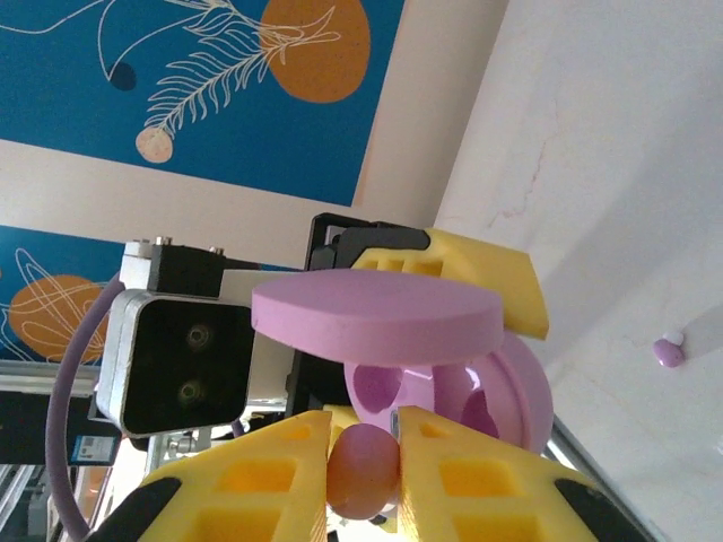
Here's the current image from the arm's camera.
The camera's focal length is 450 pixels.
The depth of point 468,139 minus the depth of point 704,428 comes out to 36.0 centimetres.
The depth of point 647,157 minus the depth of point 119,359 comes out to 24.0 centimetres.
The depth of point 534,31 minus the depth of point 630,368 comes out to 18.5 centimetres.
By my estimate, point 29,318 is 69.5 centimetres from the camera.
The real-world distance between point 647,157 and point 704,428 is approximately 21.5 centimetres.
The 3D distance between point 29,318 and point 534,31 comes to 83.9 centimetres.
The direct distance between point 630,368 and point 119,359 works out to 37.3 centimetres.
